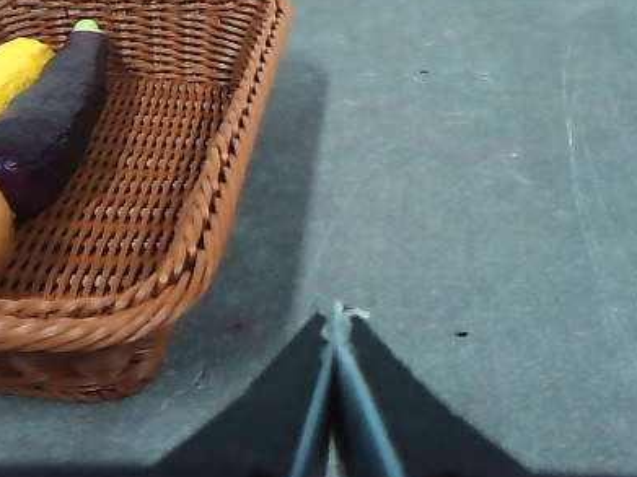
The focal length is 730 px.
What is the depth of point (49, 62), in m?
0.39
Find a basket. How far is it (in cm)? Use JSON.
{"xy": [75, 323], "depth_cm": 20.8}
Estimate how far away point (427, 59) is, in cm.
51.4
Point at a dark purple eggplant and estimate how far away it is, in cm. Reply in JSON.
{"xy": [31, 147], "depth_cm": 30.9}
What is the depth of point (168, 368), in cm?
27.6
